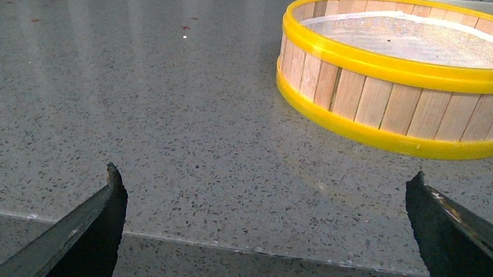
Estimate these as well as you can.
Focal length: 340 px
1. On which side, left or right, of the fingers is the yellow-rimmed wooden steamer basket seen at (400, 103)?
Easy: right.
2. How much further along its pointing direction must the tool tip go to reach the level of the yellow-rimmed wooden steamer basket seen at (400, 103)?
12.0 cm from the fingertips.
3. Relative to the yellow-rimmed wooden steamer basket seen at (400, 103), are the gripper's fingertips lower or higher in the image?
The gripper's fingertips are lower in the image.
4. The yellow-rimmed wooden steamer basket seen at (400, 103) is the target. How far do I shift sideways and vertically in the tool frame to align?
Go 10.2 cm to the right and 3.1 cm down.
